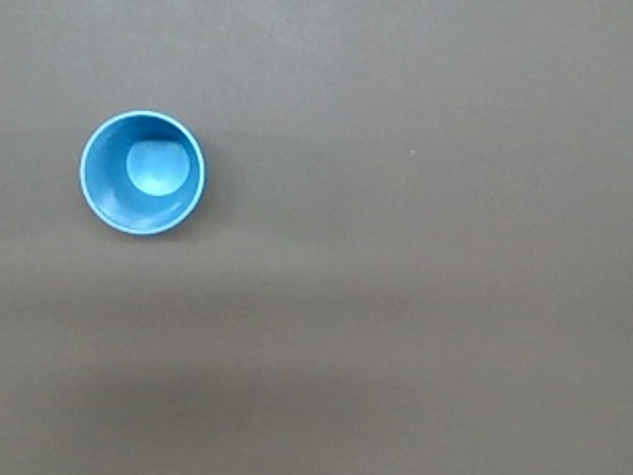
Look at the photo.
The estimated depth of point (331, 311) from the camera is 24.6 in.
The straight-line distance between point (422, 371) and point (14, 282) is 13.3 in.
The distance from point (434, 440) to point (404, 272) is 5.8 in.
